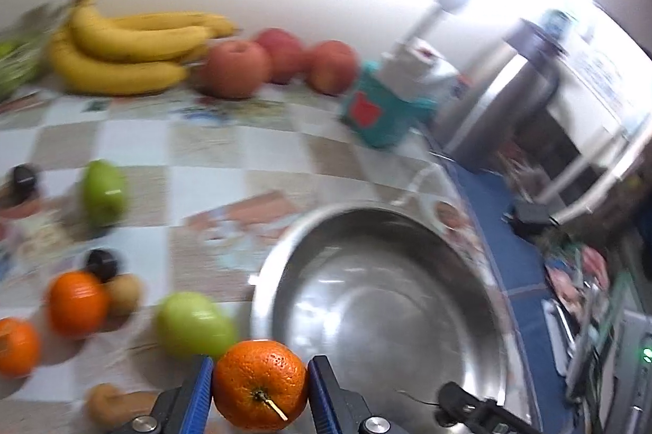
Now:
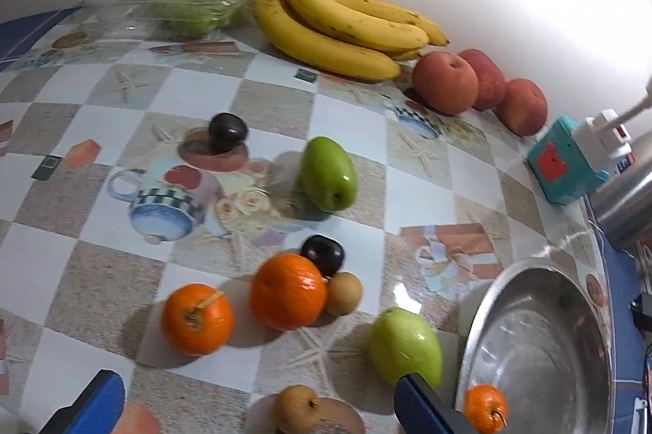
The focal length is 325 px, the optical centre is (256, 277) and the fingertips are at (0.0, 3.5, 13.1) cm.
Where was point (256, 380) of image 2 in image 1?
[74, 389]
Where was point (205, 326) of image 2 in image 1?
[12, 352]
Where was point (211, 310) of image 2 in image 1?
[14, 336]
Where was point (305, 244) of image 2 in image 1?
[89, 260]
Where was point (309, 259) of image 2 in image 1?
[90, 272]
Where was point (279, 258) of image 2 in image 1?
[59, 279]
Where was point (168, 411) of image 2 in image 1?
[17, 433]
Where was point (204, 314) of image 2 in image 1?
[7, 341]
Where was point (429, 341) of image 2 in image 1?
[212, 315]
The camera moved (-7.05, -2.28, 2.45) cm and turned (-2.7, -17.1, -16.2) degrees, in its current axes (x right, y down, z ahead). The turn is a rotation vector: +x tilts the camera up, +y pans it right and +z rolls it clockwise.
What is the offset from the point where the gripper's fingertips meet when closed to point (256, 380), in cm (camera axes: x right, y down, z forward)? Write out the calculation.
Match in image 1: (74, 389)
Lens distortion: too large to triangulate
Depth by eye: about 17.3 cm
Right of the camera: about 0.0 cm
Down from the camera: about 5.7 cm
Offset = (right, down, depth) - fingertips = (0.0, 5.7, 17.3) - (0.0, 3.5, 13.1) = (0.0, 2.2, 4.2) cm
Between the fingers? no
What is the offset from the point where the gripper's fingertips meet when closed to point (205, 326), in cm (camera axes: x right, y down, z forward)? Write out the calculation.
Match in image 1: (12, 352)
Lens distortion: too large to triangulate
Depth by eye: about 15.2 cm
Right of the camera = (x - centre x) * depth / focal length = (205 - 256) * 15.2 / 325 = -2.4 cm
Down from the camera = (y - centre y) * depth / focal length = (326 - 277) * 15.2 / 325 = 2.3 cm
Offset = (right, down, depth) - fingertips = (-2.4, 2.3, 15.2) - (0.0, 3.5, 13.1) = (-2.4, -1.2, 2.1) cm
Between the fingers? no
